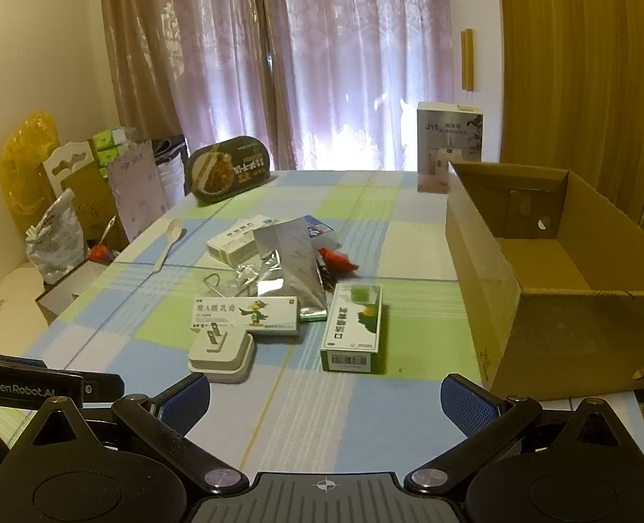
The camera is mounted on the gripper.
closest to cam between the spot at pixel (188, 73) and the spot at pixel (280, 200)? Answer in JSON.
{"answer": "spot at pixel (280, 200)"}
Ranking the spot at pixel (392, 236) and the spot at pixel (547, 454) by distance from the camera, which comes out farther? Answer in JSON.
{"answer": "spot at pixel (392, 236)"}
What is the depth value of the spot at pixel (275, 44) in inches? Answer in JSON.
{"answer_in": 55.8}
What's the camera's distance to the spot at pixel (493, 231) in inches? Answer in JSON.
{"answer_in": 21.2}
Range to the spot at pixel (116, 130) in inches? Answer in JSON.
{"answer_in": 53.4}
how far between the spot at pixel (116, 130) and the spot at pixel (493, 231)
I need it in inches. Answer in JSON.
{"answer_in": 62.1}
